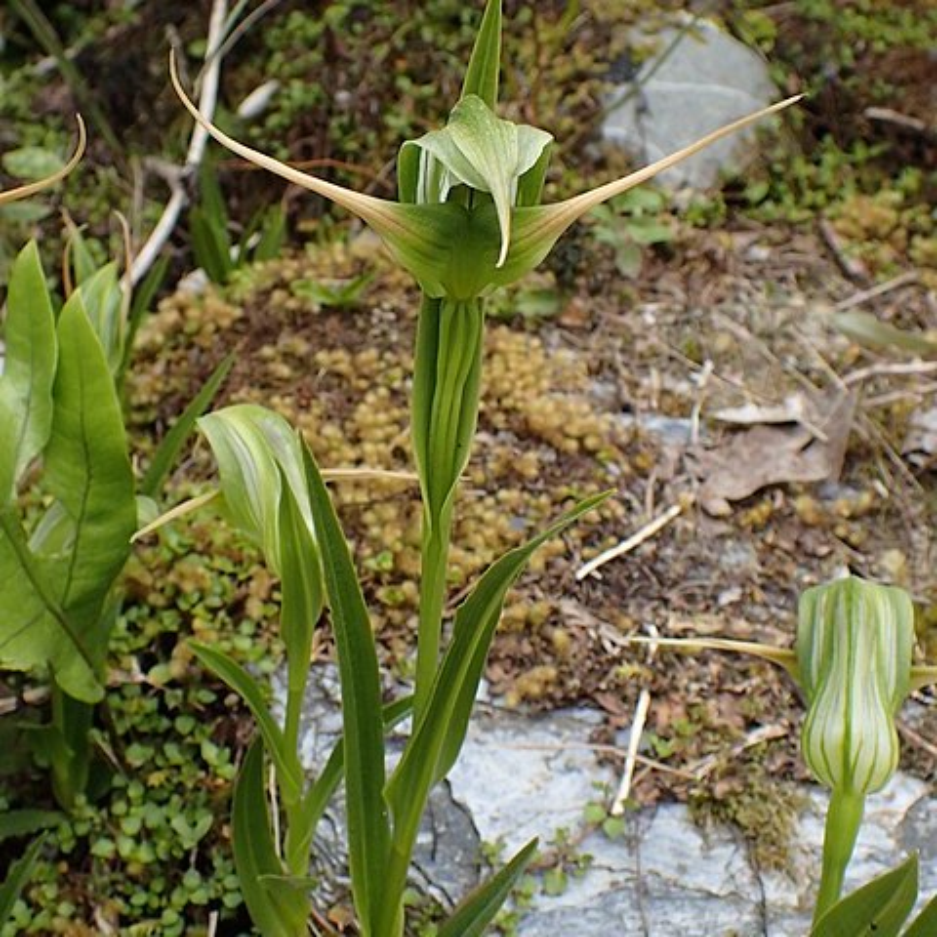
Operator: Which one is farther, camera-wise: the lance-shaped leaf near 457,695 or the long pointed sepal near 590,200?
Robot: The lance-shaped leaf.
